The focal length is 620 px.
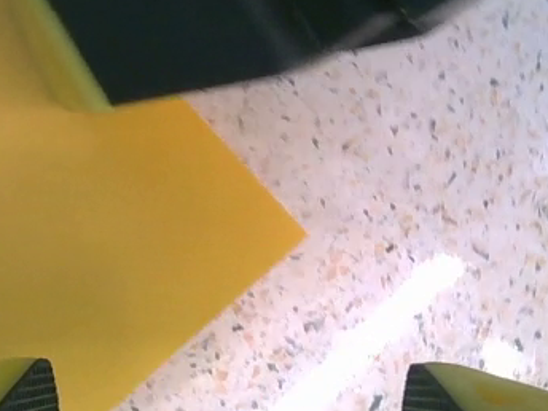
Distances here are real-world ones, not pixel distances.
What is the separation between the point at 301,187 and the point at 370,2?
9.5cm

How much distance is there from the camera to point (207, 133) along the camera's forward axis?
170mm

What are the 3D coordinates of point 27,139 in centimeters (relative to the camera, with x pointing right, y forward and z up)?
(-6.4, 15.6, 1.7)

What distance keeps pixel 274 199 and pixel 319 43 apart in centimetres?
8.8

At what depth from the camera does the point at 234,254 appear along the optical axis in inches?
6.74

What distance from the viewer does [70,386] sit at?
157 millimetres

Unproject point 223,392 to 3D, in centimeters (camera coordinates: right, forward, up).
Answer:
(-1.4, 16.8, -5.0)

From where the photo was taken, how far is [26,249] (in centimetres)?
15.6

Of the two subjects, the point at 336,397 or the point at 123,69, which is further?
the point at 336,397

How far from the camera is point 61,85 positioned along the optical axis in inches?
4.92

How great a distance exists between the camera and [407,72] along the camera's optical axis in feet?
0.619

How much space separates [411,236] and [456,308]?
25 millimetres

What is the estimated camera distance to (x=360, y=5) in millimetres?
86

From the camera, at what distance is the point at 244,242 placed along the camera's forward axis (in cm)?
17.2

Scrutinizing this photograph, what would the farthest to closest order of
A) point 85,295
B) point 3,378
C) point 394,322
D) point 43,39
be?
point 394,322, point 85,295, point 43,39, point 3,378

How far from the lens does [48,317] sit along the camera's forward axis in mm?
156

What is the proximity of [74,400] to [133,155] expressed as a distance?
6.5cm

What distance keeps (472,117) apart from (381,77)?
0.104ft

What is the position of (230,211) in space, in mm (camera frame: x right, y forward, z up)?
(-12, 171, -1)

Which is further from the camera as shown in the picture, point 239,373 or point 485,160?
point 485,160

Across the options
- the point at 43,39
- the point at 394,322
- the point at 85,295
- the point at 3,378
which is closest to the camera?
the point at 3,378

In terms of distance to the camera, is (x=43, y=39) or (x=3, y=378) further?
(x=43, y=39)

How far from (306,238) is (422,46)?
6.9 cm
